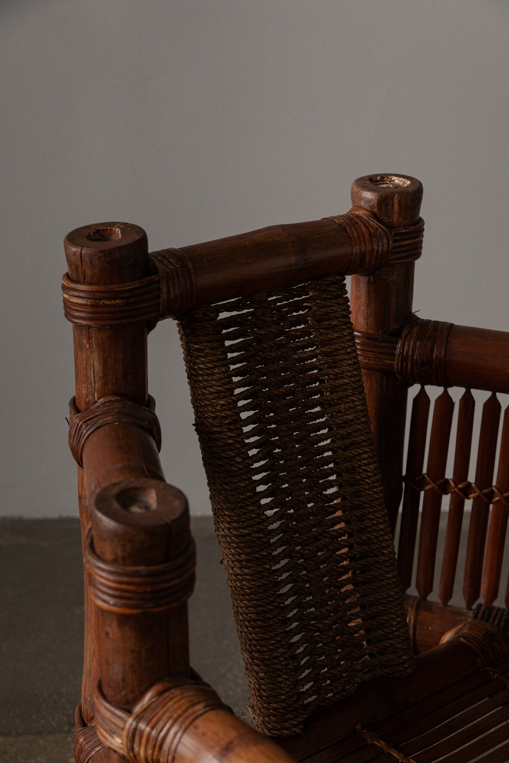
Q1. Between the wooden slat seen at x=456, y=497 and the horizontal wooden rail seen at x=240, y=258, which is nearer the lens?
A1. The horizontal wooden rail.

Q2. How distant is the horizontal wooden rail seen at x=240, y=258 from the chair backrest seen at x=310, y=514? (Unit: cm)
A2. About 28 cm.

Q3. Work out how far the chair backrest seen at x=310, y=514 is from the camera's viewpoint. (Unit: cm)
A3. About 133 cm.

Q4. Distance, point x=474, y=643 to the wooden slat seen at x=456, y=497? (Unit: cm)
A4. About 17 cm.

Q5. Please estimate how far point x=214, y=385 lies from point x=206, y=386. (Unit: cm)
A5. About 1 cm.

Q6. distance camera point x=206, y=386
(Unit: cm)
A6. About 125 cm.

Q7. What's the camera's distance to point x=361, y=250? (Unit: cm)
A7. About 133 cm.

